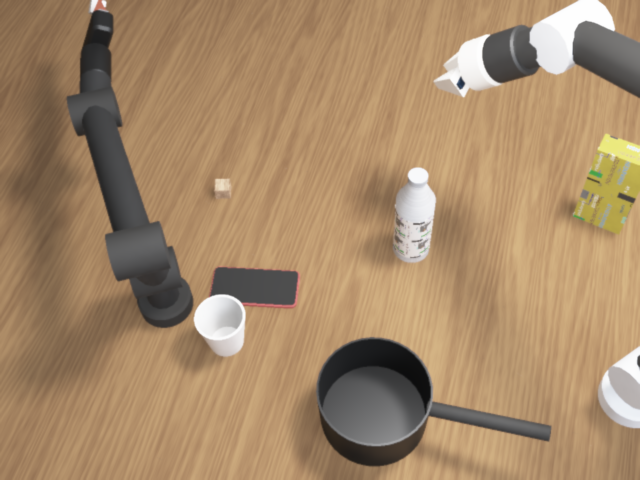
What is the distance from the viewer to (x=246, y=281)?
140.2cm

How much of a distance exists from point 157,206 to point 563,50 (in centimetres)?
78.3

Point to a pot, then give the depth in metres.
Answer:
(390, 403), 1.273 metres

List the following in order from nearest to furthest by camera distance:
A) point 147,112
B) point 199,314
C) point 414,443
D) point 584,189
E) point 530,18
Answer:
point 414,443
point 199,314
point 584,189
point 147,112
point 530,18

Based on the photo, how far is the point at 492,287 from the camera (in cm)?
138.7

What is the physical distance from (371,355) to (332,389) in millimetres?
83

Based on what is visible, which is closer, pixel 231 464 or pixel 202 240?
pixel 231 464

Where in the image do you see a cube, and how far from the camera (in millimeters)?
[222, 188], 1493 millimeters

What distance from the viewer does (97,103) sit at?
1342 millimetres

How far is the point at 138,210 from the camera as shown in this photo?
1.16 meters

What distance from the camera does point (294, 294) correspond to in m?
1.38

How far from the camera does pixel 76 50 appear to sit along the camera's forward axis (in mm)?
1751

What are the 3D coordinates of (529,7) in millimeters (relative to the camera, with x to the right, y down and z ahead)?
(454, -504, 1773)

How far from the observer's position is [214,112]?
163.5cm

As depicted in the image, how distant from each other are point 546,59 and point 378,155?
503 mm

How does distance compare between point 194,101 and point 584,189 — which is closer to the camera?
point 584,189

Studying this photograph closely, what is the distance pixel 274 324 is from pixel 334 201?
272mm

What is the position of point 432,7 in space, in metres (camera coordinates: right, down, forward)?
(0.246, -0.508, 1.785)

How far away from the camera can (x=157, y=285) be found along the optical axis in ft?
4.19
